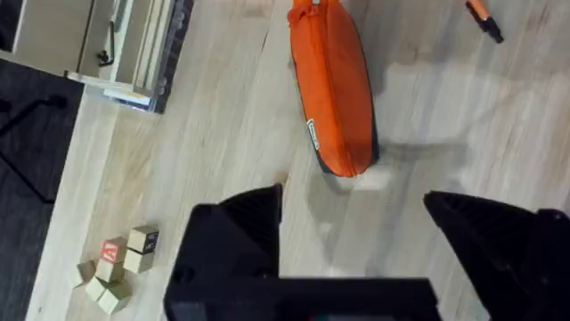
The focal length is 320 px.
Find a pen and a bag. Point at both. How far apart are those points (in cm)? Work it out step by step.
Pen: at (486, 17), depth: about 38.4 cm
Bag: at (337, 89), depth: about 35.1 cm
Difference in the image plane: about 20.6 cm
Depth difference = 38.4 - 35.1 = 3.3 cm
Straight-line distance = sqrt(difference in the image plane^2 + depth difference^2) = sqrt(20.6^2 + 3.3^2) = 20.9 cm
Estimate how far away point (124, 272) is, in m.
0.535
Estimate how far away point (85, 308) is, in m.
0.559
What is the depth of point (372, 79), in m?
0.430
